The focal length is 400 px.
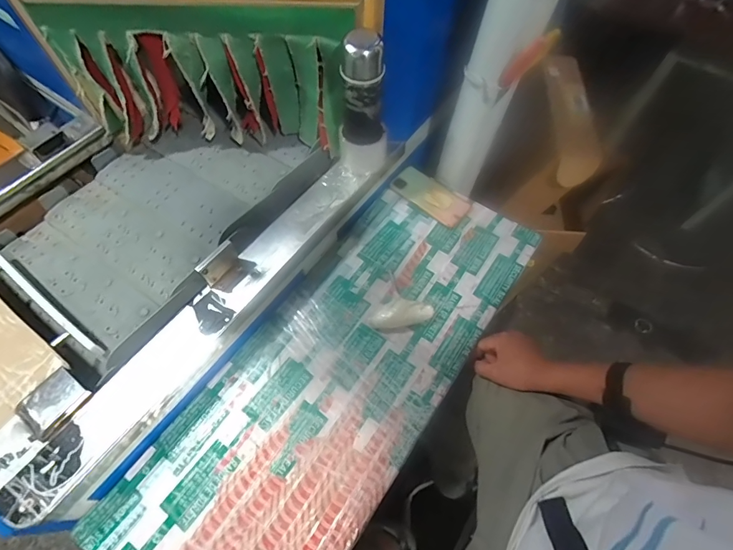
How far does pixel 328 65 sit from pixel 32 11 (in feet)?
1.524

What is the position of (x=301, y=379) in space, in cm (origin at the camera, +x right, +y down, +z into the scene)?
(-10.4, 16.9, 64.1)

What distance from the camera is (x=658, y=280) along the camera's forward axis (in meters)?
1.630

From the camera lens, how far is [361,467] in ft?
1.911

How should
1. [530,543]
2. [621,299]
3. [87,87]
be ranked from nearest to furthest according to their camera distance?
[530,543]
[87,87]
[621,299]

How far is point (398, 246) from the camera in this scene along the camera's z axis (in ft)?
2.526

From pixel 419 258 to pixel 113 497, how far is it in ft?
1.997

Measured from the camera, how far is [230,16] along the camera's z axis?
615 millimetres

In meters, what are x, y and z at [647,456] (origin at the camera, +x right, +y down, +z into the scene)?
(0.393, 0.254, 0.552)

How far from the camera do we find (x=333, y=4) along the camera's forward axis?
590mm

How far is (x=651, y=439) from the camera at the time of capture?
1.750ft

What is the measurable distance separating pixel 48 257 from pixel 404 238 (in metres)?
0.664

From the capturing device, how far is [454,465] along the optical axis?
102.7 centimetres

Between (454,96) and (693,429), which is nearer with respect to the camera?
(693,429)

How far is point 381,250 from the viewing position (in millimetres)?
764

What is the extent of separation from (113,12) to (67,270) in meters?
0.439

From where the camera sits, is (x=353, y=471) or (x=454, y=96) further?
(x=454, y=96)

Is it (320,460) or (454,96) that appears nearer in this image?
(320,460)

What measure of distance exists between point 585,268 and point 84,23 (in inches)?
69.11

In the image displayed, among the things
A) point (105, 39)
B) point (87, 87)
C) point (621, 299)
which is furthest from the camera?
point (621, 299)

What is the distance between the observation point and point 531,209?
1109 millimetres

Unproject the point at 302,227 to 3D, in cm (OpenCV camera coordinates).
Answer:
(-11.1, -8.3, 68.7)

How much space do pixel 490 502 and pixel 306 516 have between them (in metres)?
0.267
